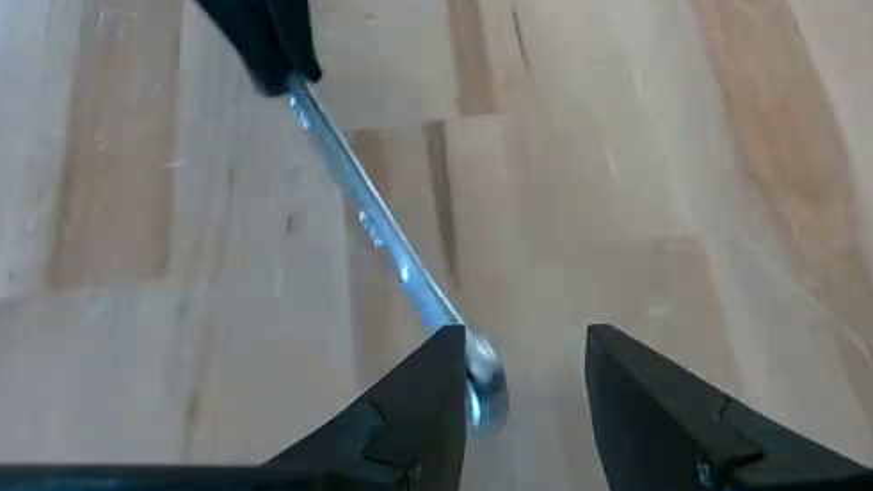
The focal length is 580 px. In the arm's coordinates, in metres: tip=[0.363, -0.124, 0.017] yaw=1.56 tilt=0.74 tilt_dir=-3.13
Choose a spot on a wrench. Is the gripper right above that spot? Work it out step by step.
Wrench: at (482, 363)
Where the gripper would land: (528, 376)
Gap right in the picture ≈ -0.010 m
Gap up in the picture ≈ 0.003 m
Picture right, in the arm's axes = (cos(yaw), sin(yaw)) = (cos(1.56), sin(1.56)) = (0.011, 1.000)
Picture up, in the arm's axes = (-sin(yaw), cos(yaw)) = (-1.000, 0.011)
Move = gap right × picture right + gap up × picture up = -0.010 × (0.011, 1.000) + 0.003 × (-1.000, 0.011) = (-0.003, -0.010) m
Goal = tip + move = (0.363, -0.124) + (-0.003, -0.010) = (0.360, -0.134) m
Distance to move = √((-0.003)² + (-0.010)²) = 0.010 m
Lined up (within 0.02 m)? 0.010 < 0.02, so yes
